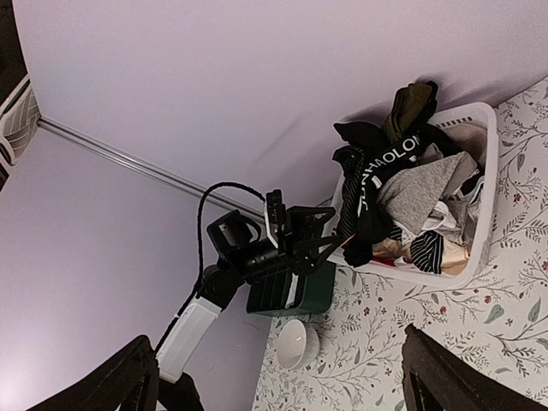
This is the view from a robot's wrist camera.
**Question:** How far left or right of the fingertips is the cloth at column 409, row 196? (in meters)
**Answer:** Best guess: 0.187 m to the right.

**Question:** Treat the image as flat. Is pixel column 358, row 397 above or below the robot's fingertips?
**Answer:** Pixel column 358, row 397 appears below the robot's fingertips in the image.

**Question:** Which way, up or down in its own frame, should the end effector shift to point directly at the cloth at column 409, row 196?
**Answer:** You'd move down.

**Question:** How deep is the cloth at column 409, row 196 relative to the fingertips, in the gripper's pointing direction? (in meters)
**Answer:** 0.284 m or so.

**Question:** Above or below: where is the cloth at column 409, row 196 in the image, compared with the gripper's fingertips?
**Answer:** The cloth at column 409, row 196 appears above the gripper's fingertips in the image.

